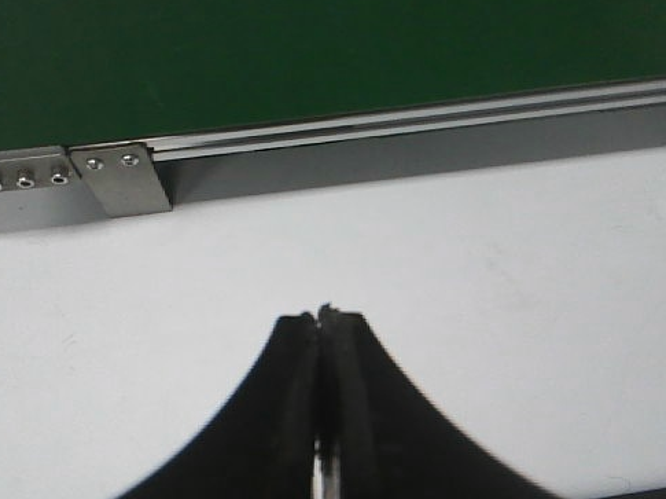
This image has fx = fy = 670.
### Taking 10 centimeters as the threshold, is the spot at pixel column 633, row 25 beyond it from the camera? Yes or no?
yes

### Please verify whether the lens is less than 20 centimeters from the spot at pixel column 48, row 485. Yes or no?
no

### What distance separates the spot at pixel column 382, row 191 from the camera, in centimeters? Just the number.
37.7

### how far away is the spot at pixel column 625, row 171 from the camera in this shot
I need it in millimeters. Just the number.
387

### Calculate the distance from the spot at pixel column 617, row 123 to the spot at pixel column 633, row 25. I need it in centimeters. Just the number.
7.5

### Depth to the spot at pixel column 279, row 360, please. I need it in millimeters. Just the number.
93

